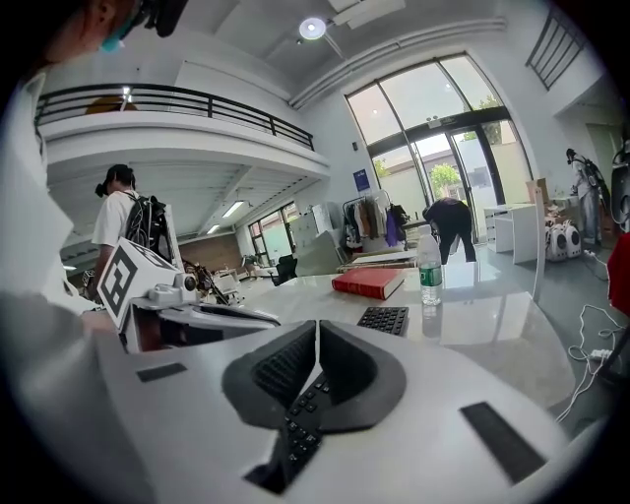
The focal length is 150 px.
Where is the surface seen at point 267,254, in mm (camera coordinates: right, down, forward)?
(-1840, 154, 5406)

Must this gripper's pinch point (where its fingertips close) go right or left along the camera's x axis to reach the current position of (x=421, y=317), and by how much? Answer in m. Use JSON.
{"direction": "right", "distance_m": 0.290}

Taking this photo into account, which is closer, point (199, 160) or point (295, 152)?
point (199, 160)

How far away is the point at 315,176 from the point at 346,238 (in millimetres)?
1676

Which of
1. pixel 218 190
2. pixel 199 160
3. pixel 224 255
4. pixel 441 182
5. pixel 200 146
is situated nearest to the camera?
pixel 200 146

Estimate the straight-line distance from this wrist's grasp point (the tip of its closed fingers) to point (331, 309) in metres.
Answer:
0.449

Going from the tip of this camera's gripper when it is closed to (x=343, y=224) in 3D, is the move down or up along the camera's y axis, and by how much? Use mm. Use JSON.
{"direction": "up", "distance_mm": 674}

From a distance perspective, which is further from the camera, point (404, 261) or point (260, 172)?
point (260, 172)

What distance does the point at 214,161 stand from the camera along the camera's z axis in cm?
201.3

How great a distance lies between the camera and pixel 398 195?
301.2 centimetres

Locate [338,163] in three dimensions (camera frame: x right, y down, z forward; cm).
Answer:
(53.5, -211.5, 330.0)

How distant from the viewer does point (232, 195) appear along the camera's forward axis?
11.417ft

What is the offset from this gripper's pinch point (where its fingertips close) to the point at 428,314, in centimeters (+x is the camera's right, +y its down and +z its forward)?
(31.2, 12.1, 22.1)

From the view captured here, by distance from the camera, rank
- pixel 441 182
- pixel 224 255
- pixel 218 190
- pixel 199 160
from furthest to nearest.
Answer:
pixel 224 255 > pixel 218 190 > pixel 441 182 > pixel 199 160

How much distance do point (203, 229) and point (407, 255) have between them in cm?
618.0

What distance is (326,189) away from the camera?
11.960 ft

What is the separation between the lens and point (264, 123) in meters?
2.474

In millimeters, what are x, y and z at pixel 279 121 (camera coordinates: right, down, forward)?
(-825, -2864, 2631)

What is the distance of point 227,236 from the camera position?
18.270ft

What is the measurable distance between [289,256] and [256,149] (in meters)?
2.161

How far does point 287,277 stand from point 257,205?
3.127m

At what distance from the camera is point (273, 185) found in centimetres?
381.0

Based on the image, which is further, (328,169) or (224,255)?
(224,255)

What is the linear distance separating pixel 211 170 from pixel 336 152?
9.235 ft

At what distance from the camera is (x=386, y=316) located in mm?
363

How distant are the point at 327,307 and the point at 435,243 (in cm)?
42.0

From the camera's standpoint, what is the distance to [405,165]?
9.098ft
